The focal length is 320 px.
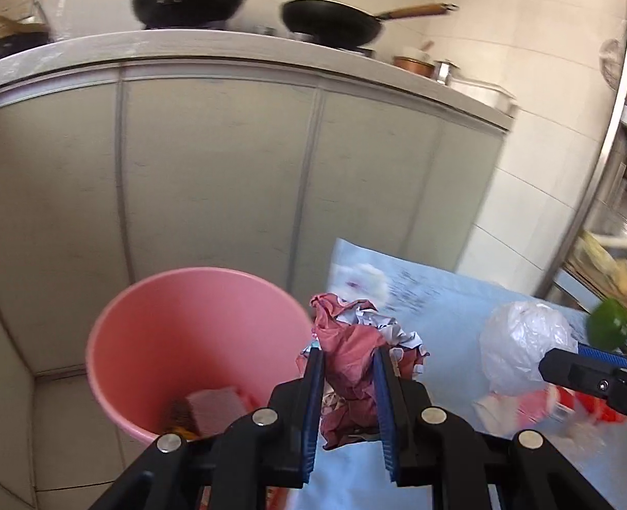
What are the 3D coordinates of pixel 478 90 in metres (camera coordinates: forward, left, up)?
(0.873, -0.540, 0.577)

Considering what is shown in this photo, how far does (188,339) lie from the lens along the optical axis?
0.379m

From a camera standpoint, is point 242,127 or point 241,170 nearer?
point 242,127

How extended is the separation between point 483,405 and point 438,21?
5.041ft

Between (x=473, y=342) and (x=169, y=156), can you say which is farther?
(x=169, y=156)

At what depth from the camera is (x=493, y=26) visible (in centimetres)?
86.6

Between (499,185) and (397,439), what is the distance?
1206 mm

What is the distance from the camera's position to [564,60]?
66.6 centimetres

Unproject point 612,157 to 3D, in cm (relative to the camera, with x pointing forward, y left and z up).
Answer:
(39.9, -58.4, 21.4)

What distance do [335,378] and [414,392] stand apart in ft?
0.130

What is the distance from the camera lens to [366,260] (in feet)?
1.420

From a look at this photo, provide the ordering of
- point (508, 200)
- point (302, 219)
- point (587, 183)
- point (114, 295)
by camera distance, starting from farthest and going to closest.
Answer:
point (508, 200) → point (302, 219) → point (114, 295) → point (587, 183)

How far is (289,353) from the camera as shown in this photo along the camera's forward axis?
1.102 ft

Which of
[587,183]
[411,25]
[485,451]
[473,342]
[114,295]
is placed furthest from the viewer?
[411,25]

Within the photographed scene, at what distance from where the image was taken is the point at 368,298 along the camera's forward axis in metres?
0.375

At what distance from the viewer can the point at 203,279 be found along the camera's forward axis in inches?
14.30

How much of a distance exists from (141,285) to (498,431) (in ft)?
1.281

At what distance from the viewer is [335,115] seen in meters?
0.649

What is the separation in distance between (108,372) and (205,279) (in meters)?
0.162

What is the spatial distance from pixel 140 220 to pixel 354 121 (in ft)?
1.654

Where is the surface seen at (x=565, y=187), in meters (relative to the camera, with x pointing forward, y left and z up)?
(0.783, -0.815, 0.242)

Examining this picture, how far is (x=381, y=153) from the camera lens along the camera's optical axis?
0.760m

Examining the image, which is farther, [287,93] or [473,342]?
[287,93]
